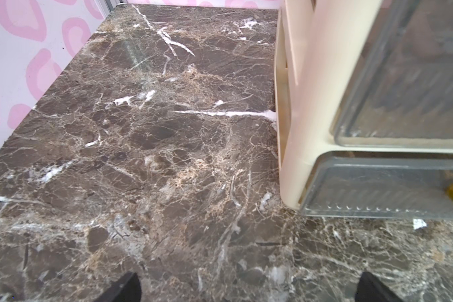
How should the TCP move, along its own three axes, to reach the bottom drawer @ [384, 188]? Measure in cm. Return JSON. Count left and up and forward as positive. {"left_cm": -7.5, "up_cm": 1.9, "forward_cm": 3.9}
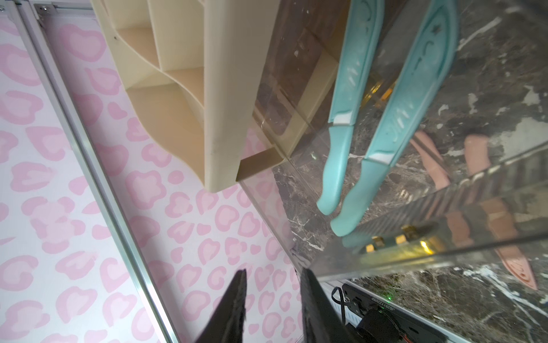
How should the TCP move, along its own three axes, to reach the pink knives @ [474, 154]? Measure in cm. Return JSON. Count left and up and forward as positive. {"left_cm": -22.0, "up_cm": 1.1, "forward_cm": 13.4}
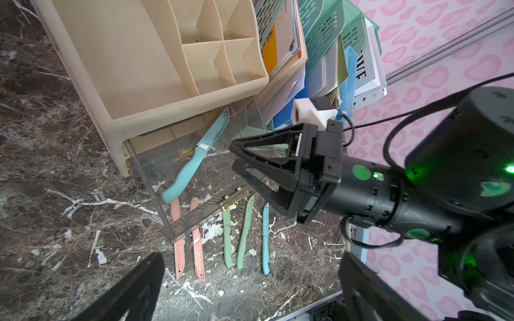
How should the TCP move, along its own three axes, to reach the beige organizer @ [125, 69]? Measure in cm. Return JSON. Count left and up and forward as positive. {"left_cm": 12.8, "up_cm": 8.3, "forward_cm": 14.0}
